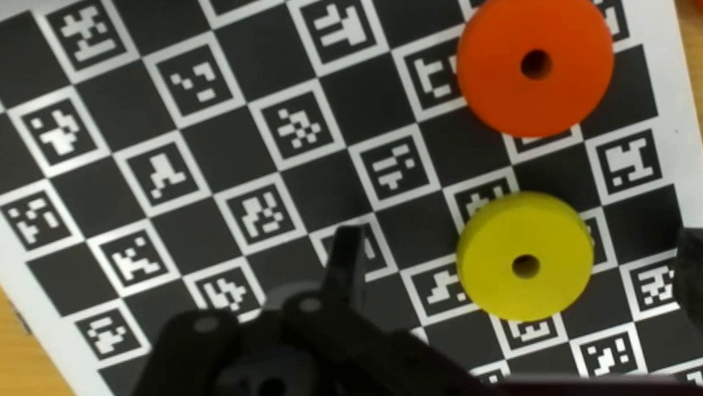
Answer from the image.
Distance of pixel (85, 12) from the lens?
5.9 inches
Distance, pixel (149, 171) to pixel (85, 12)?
1.7 inches
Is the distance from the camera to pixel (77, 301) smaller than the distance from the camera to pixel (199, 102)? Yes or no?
no
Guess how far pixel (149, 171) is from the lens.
6.5 inches
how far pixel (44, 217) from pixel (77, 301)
1.1 inches
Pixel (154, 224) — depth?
6.7 inches
